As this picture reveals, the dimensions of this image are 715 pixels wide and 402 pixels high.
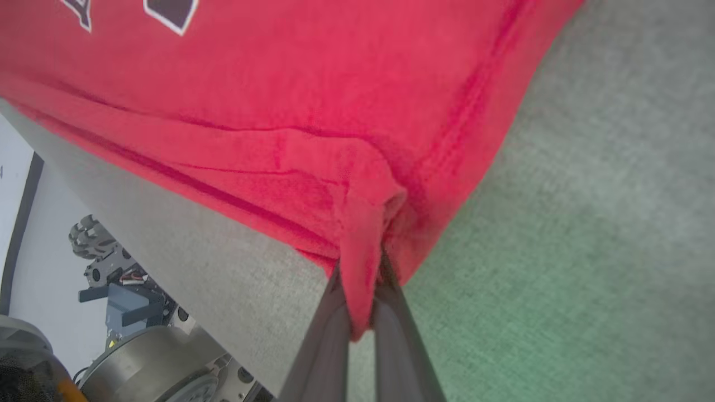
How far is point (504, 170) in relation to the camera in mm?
98

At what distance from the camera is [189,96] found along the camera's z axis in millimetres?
148

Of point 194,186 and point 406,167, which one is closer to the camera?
point 406,167

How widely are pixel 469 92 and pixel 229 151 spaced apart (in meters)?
0.110

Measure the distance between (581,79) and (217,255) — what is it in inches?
7.10

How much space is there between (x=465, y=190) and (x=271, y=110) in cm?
9.3

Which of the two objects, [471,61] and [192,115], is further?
[192,115]

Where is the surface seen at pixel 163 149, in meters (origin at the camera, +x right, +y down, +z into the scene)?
(-0.107, -0.029, 0.153)

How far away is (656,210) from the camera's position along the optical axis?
8.4 cm

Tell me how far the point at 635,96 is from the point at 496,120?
43mm

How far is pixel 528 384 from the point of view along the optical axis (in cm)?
10.2

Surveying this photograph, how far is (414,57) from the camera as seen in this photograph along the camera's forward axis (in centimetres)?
10.2

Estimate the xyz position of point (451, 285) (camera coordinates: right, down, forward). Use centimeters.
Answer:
(3.7, 3.3, 10.8)

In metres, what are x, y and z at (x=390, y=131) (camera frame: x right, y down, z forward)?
(0.014, -0.027, 0.110)

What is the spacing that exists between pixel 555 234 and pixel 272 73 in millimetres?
132

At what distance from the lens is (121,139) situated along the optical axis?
0.166m

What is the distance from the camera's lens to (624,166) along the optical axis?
86 millimetres

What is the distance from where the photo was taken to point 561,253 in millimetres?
94

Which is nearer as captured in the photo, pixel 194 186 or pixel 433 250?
pixel 433 250

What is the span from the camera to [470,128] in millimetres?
97

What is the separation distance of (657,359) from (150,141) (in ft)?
0.812
